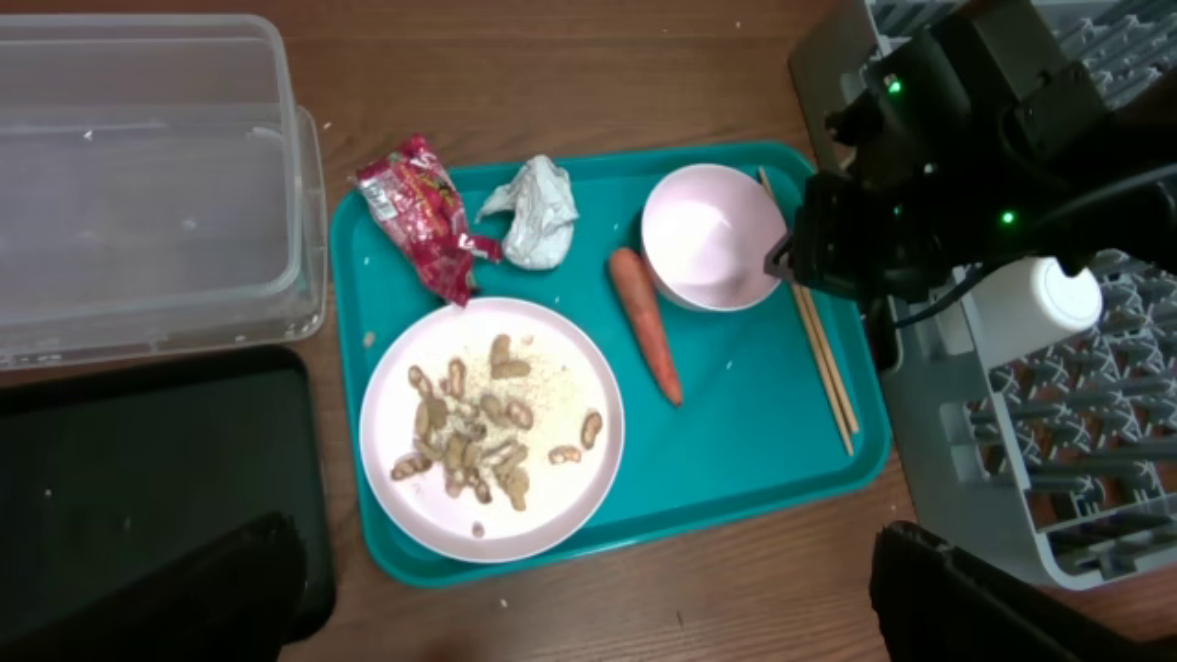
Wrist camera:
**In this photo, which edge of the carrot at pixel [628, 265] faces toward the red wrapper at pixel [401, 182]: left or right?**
left

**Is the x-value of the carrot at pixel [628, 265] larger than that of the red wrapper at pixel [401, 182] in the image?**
yes

